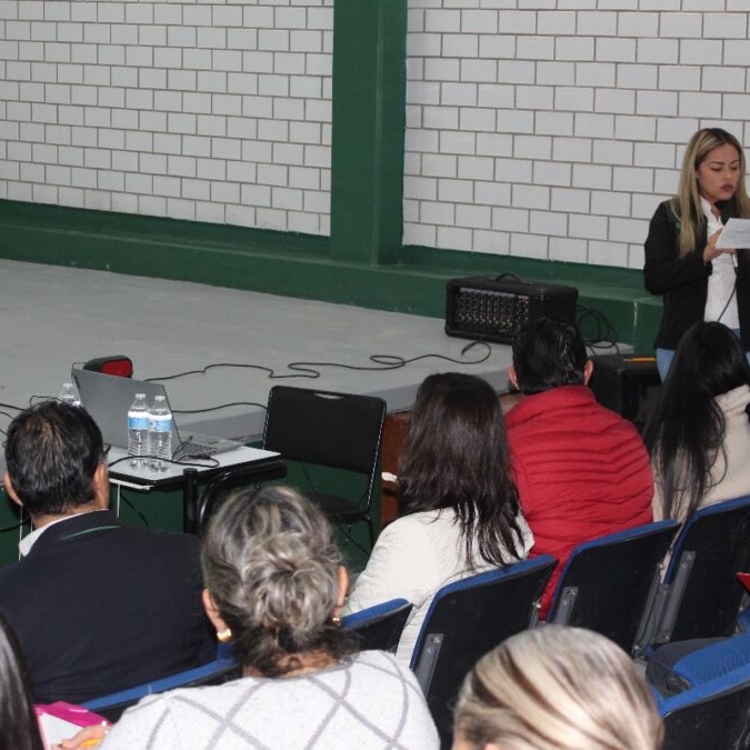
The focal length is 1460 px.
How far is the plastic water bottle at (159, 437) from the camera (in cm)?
445.7
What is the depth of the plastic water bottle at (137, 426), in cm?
448.8
